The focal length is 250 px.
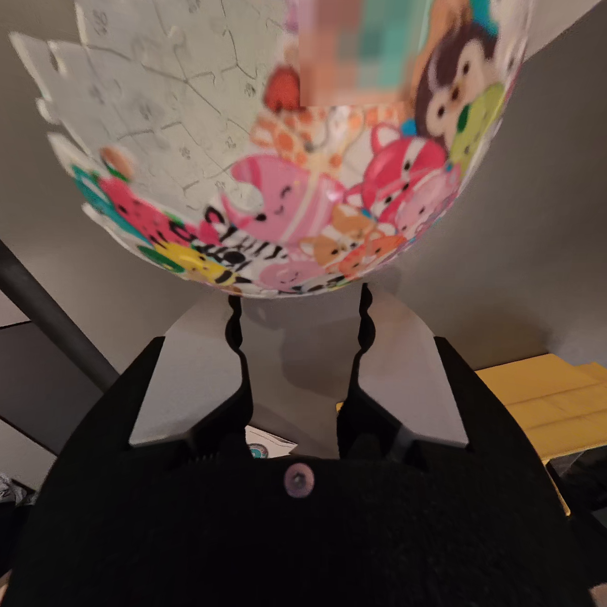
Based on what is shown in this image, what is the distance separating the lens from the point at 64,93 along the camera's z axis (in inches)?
1.41

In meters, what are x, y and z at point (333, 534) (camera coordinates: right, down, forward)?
(0.005, 0.038, 0.042)

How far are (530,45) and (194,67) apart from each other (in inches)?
4.53

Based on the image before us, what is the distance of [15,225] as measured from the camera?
15.0cm

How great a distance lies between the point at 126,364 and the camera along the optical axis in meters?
0.218

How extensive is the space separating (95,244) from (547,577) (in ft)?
0.740

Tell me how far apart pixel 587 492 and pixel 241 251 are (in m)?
4.604

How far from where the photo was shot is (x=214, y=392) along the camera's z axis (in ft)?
0.231

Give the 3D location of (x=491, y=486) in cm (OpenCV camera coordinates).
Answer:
(3.8, 3.7, 5.2)

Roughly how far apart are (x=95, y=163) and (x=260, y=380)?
23.4 cm

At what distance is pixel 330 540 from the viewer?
0.042 metres

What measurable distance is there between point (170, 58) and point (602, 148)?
0.914 feet

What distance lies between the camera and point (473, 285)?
228mm

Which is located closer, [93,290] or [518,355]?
[93,290]

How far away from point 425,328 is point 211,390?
7.6 centimetres

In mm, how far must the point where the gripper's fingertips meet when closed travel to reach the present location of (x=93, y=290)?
150

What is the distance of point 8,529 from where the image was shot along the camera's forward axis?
1246 mm

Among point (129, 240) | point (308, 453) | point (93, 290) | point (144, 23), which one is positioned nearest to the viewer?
point (144, 23)

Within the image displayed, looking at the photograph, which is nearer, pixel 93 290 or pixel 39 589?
pixel 39 589

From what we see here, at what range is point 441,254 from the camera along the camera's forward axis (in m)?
0.206

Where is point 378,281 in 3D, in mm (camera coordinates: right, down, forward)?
(63, -18, 211)

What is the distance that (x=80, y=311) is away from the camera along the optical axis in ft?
0.608

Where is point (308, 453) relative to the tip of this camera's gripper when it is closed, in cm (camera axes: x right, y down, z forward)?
(0.8, 21.4, 20.3)

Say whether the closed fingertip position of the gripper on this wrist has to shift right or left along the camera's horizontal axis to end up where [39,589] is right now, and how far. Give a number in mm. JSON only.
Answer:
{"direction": "left", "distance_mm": 40}

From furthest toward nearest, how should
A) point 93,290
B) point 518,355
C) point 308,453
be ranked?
point 308,453 → point 518,355 → point 93,290

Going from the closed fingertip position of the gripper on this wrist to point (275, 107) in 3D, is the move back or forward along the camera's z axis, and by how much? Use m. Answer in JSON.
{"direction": "back", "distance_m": 0.107}

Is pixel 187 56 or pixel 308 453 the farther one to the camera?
pixel 308 453
